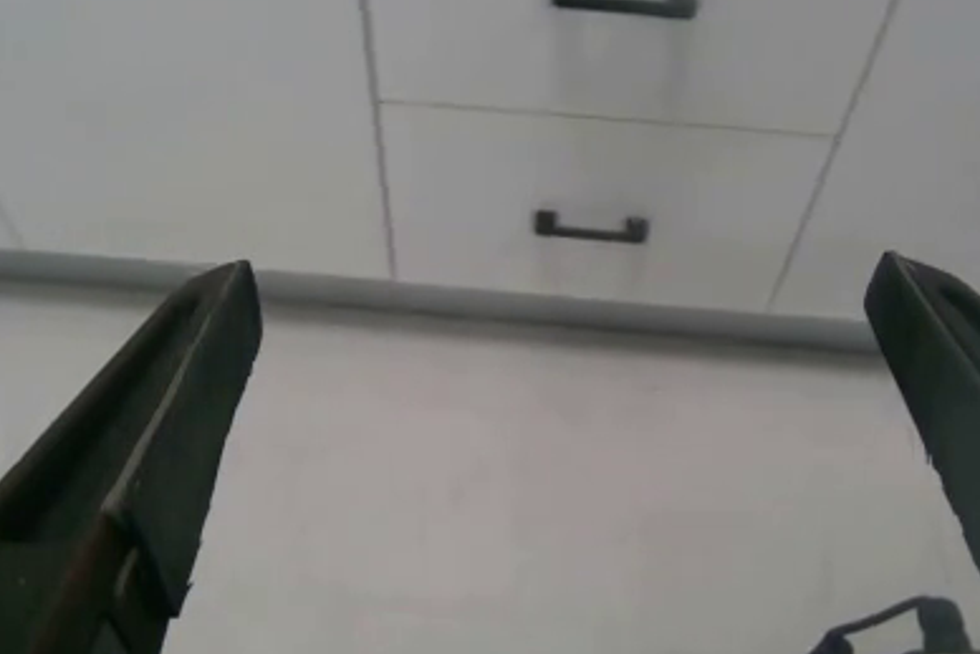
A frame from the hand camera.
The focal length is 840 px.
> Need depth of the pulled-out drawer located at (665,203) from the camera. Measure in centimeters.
72.5 centimeters
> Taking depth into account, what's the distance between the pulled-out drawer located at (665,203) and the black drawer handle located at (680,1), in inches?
7.6 inches
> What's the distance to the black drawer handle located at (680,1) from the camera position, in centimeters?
57.2 centimeters
